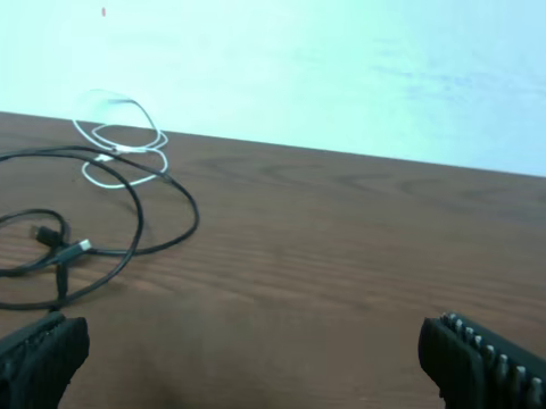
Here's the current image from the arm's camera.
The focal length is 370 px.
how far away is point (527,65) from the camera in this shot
around 57.3 centimeters
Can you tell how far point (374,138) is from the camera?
around 62.2 centimeters
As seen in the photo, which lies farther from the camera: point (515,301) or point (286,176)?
point (286,176)
